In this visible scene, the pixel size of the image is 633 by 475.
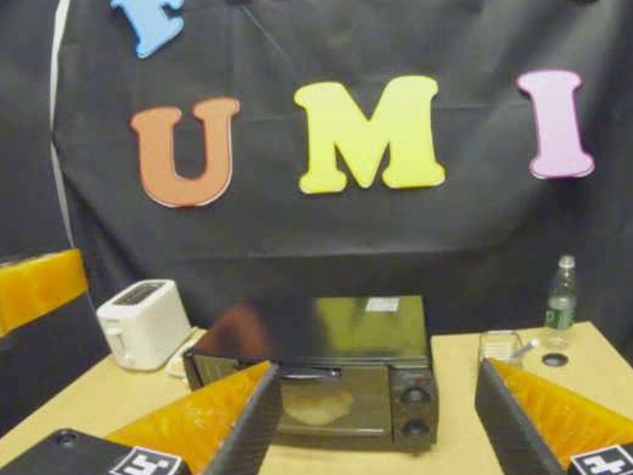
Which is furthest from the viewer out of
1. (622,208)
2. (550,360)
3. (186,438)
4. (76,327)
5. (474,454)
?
(76,327)

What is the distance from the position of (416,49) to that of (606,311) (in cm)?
95.4

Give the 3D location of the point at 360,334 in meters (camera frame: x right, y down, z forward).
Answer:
(0.060, 0.158, 0.542)

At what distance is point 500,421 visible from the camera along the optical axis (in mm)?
108

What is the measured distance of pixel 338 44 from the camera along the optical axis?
88.9 centimetres

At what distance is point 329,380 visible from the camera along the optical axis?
47.0cm

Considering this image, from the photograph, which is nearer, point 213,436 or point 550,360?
point 213,436

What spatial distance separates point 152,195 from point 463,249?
2.699 feet

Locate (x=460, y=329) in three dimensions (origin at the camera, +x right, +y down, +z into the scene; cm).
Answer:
(36.9, 27.9, 95.1)

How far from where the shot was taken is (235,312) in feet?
2.163

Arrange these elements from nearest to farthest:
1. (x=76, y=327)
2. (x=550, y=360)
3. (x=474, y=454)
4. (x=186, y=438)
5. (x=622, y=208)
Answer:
1. (x=186, y=438)
2. (x=474, y=454)
3. (x=550, y=360)
4. (x=622, y=208)
5. (x=76, y=327)

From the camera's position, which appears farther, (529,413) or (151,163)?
(151,163)

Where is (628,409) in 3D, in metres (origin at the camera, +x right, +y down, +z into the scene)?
(0.488, 0.335, 0.427)

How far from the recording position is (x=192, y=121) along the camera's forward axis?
0.964 m

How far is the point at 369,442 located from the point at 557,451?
53.7 cm

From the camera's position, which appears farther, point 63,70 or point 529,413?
point 63,70

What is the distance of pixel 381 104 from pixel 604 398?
2.871 feet

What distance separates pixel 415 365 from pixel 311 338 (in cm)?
15.9

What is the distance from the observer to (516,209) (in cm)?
86.0

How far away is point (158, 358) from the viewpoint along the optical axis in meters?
0.777

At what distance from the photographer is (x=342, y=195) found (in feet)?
3.158

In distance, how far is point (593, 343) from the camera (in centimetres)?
65.4

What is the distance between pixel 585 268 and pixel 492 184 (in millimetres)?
365
